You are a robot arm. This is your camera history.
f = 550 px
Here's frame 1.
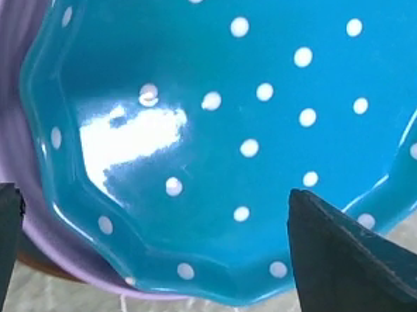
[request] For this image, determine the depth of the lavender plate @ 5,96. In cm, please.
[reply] ~19.1 centimeters.
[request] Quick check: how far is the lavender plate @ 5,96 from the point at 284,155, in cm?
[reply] ~12.6 centimeters.
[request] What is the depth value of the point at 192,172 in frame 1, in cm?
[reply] ~24.1 centimeters.
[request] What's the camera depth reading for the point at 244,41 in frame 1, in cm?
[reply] ~23.2 centimeters.
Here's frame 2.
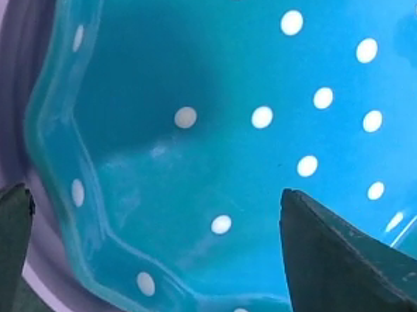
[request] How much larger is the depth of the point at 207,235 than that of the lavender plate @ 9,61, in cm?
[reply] ~5.4 centimeters.
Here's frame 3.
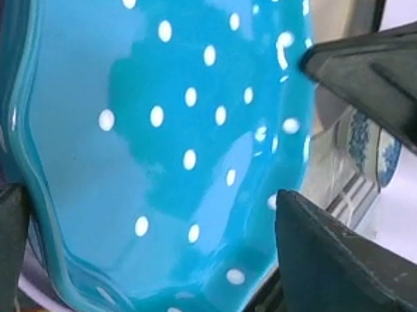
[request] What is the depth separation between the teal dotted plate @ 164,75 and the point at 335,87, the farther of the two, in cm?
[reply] ~8.0 centimeters.
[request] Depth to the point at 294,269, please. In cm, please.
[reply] ~13.0 centimeters.
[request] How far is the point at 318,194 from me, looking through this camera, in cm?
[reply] ~63.3 centimeters.
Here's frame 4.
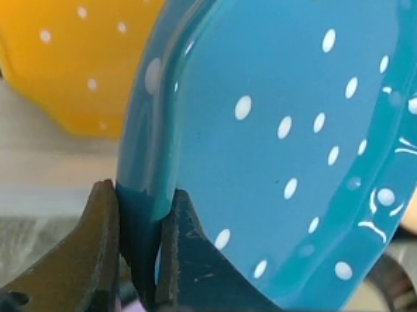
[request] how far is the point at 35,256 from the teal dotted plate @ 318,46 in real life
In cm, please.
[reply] ~28.7 centimeters.
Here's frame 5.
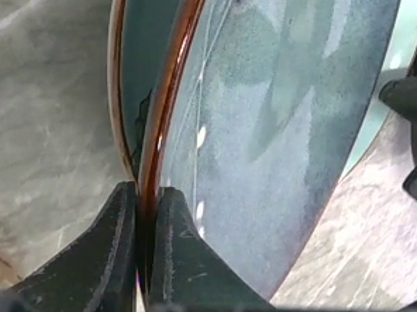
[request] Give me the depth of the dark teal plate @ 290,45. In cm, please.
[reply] ~22.6 centimeters.
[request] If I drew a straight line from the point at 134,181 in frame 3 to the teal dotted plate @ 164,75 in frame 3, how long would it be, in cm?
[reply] ~4.3 centimeters.
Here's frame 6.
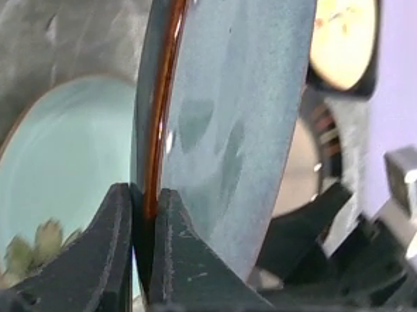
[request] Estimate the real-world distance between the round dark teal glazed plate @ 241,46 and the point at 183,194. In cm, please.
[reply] ~6.0 centimeters.
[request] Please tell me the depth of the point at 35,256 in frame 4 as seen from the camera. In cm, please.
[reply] ~40.4 centimeters.
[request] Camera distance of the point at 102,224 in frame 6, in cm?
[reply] ~11.1 centimeters.
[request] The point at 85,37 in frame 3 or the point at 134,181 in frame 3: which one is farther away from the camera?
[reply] The point at 134,181 in frame 3.
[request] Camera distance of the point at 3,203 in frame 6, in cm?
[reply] ~36.9 centimeters.
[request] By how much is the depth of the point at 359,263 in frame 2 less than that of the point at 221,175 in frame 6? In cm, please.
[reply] 11.2 centimeters.
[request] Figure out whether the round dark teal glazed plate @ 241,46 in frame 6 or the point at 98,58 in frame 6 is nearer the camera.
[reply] The round dark teal glazed plate @ 241,46 in frame 6.
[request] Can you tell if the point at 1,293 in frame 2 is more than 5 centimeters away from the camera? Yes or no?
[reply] Yes.
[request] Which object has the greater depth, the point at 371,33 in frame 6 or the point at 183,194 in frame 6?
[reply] The point at 371,33 in frame 6.
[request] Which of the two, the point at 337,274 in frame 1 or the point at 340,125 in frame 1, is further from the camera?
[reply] The point at 340,125 in frame 1.
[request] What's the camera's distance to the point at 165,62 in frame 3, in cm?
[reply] ~21.3 centimeters.
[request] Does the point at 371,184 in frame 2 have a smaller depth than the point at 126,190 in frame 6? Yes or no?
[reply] No.
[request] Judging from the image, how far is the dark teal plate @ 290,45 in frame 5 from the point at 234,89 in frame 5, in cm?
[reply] ~4.0 centimeters.
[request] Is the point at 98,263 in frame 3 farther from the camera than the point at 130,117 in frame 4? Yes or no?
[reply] Yes.
